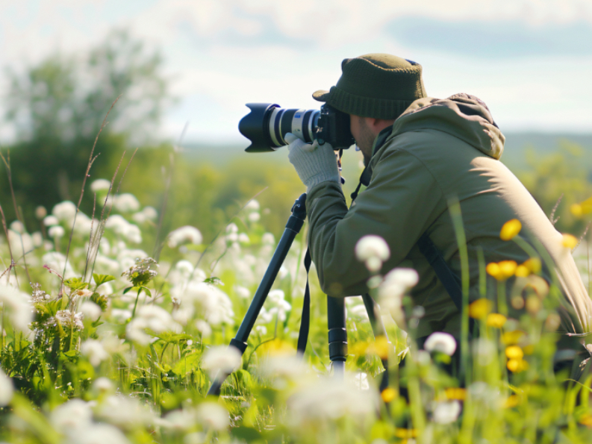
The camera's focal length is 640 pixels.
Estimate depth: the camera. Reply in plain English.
Close to 1.70 meters.
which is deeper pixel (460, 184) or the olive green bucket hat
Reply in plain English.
The olive green bucket hat is more distant.
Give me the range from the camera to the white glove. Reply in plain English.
Around 1.59 meters.
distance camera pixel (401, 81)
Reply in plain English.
Pixel (401, 81) sits about 1.59 meters away.
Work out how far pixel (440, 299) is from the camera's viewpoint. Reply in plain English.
I'd say 1.37 meters.
